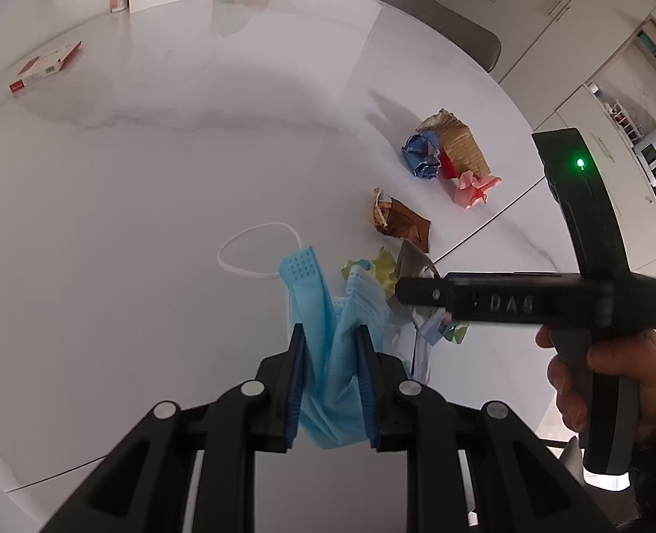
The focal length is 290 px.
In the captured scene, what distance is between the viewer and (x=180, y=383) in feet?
0.54

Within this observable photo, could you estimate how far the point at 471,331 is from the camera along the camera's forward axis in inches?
9.68

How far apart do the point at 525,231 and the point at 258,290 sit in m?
0.36

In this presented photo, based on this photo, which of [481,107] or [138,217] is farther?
[481,107]

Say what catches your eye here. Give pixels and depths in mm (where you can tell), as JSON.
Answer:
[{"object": "blue face mask", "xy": [335, 337], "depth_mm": 116}, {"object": "small red-and-white box", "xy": [45, 66]}]

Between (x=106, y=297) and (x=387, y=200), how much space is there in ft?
0.85

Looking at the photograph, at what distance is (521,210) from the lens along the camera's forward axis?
13.71 inches

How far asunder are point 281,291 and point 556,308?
17.5 centimetres

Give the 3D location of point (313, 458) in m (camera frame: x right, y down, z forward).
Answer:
(-0.010, 0.136, 0.171)

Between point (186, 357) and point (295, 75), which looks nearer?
point (186, 357)

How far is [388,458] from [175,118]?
0.37 metres

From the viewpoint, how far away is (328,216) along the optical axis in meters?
0.24

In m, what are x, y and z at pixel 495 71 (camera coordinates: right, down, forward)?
(1.132, -1.324, 1.347)

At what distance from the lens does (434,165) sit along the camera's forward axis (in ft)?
0.92

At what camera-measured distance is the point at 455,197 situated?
29.8cm

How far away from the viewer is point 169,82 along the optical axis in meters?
0.25

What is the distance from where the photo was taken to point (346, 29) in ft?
1.34

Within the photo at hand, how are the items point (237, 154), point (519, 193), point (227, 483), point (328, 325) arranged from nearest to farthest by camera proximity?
point (227, 483) → point (328, 325) → point (237, 154) → point (519, 193)
